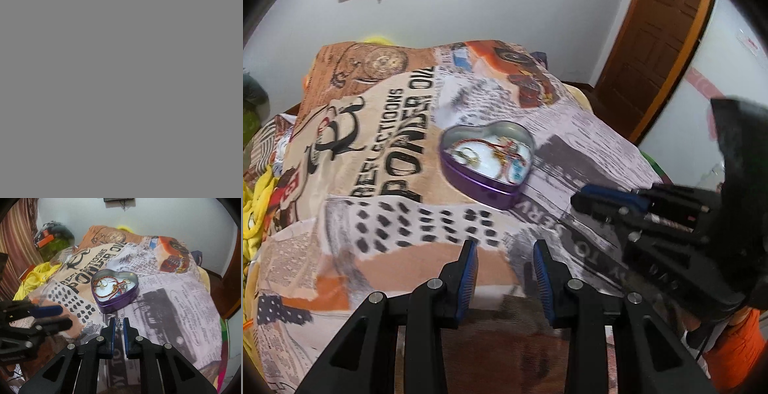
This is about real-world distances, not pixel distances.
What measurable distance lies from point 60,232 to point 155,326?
1.755 m

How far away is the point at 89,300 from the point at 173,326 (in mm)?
173

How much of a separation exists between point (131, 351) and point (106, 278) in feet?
0.565

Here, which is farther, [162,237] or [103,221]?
[103,221]

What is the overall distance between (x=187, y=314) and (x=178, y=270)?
0.194 metres

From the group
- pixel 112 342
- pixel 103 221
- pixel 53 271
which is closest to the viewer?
pixel 112 342

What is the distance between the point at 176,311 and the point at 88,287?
0.201 m

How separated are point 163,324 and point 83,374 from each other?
0.460 feet

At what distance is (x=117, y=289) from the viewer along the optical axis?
18.0cm

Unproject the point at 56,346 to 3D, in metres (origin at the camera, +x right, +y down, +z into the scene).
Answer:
(-0.095, 0.076, 0.107)

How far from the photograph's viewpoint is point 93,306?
185 mm

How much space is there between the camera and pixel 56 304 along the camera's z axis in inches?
6.61

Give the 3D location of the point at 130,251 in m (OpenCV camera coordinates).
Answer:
(0.042, -0.152, 0.281)

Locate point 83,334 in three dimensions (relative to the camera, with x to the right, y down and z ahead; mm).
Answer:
(-57, 63, 142)

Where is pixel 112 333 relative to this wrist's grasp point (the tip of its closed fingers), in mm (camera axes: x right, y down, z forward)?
(-6, -1, -41)

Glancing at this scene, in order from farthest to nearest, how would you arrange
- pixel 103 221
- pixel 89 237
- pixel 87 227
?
1. pixel 87 227
2. pixel 103 221
3. pixel 89 237

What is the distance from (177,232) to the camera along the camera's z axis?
0.846 m

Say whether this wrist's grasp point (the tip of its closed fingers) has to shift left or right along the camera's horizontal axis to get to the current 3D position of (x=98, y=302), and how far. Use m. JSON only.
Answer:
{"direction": "left", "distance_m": 0.034}

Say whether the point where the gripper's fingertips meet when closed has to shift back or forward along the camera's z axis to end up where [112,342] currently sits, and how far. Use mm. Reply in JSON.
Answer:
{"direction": "back", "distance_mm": 53}

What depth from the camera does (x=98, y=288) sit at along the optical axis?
0.615 ft

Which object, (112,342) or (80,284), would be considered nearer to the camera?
(112,342)

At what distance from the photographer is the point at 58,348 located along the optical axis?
10.7cm

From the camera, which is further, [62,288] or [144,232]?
[144,232]

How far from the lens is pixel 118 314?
16.8 cm

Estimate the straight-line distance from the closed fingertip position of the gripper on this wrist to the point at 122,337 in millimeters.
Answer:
26

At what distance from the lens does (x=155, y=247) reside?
43.4 cm

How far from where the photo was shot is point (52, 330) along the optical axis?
0.085 metres
